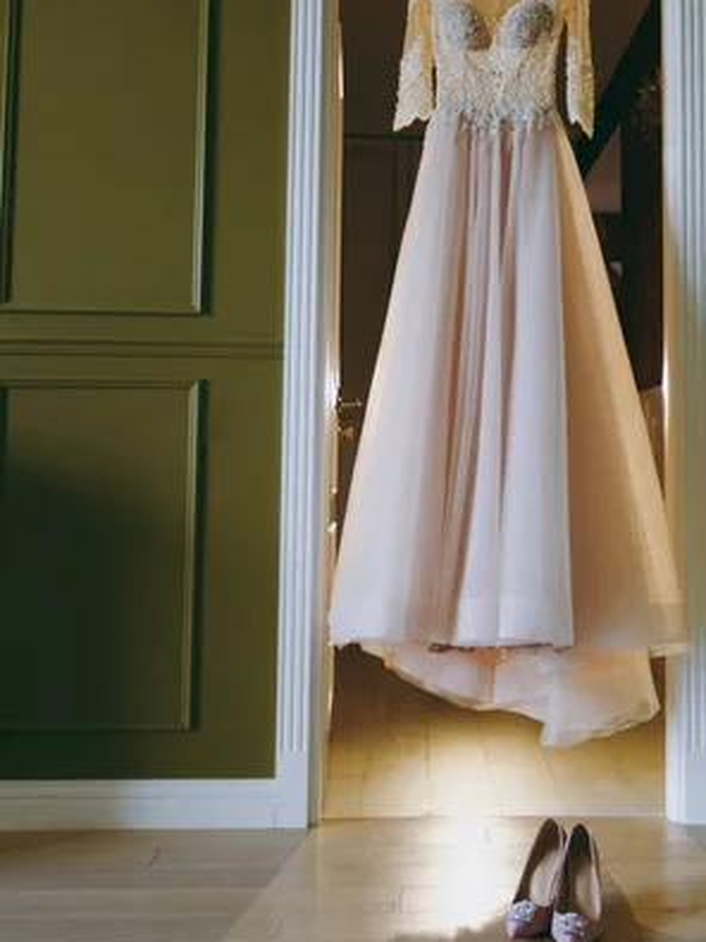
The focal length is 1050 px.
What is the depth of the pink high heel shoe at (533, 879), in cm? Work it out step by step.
Opposite edges: (548, 818), (524, 939)
Actual size parallel to the image plane ≈ 21.7 cm
Size in pixels = √((548 - 524)² + (939 - 818)²) = 123 px
Depth = focal length · actual size / size in pixels = 1050 · 21.7 / 123 = 185.2 cm
